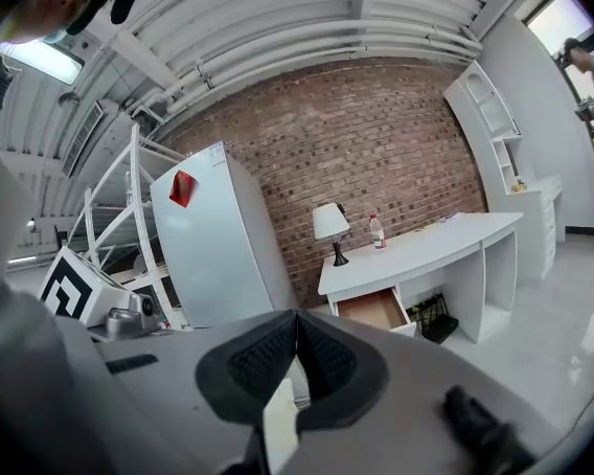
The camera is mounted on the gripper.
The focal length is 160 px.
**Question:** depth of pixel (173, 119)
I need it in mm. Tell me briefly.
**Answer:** From where the picture was taken, pixel (173, 119) is about 1186 mm away.

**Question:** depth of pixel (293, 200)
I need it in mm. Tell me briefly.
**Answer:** From where the picture was taken, pixel (293, 200) is about 1223 mm away.

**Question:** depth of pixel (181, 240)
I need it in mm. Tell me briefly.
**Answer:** From where the picture was taken, pixel (181, 240) is about 673 mm away.

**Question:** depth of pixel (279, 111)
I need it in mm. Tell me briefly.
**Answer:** From where the picture was taken, pixel (279, 111) is about 1157 mm away.

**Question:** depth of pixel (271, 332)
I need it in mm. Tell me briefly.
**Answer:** From where the picture was taken, pixel (271, 332) is about 81 mm away.

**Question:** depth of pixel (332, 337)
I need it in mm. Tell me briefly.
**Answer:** From where the picture was taken, pixel (332, 337) is about 73 mm away.

